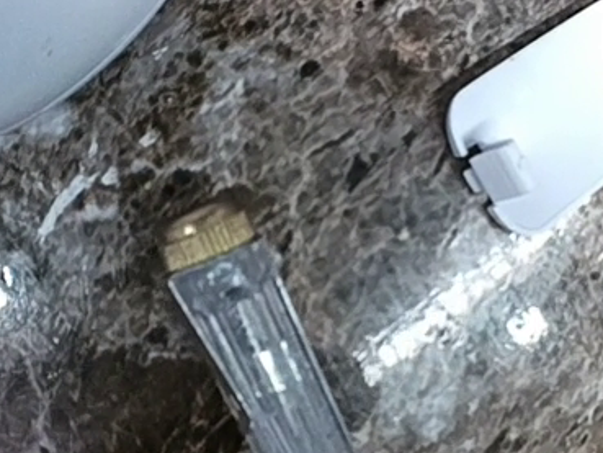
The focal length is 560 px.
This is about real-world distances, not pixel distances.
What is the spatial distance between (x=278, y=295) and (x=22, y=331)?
41mm

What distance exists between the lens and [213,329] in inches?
2.94

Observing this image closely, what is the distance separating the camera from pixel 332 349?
86 mm

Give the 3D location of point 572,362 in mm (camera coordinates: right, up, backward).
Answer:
(50, -25, -93)

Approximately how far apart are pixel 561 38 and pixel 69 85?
76mm

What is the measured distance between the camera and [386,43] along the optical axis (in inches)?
3.31

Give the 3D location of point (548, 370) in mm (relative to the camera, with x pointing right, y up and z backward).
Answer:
(44, -26, -92)

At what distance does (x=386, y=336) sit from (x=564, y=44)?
2.25 inches

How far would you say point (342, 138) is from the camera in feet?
0.276

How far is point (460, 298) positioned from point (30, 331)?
0.069 metres

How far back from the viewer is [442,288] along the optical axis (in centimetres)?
8.8

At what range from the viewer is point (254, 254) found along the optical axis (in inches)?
2.93

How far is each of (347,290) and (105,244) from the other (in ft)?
0.123

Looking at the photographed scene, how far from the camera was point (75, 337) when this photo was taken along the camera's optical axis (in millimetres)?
80

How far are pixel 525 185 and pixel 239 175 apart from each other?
0.141 ft

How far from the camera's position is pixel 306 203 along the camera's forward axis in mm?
84

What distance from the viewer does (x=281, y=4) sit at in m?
0.081

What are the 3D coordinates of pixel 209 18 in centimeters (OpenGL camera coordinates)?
(-1.4, 3.1, -8.0)
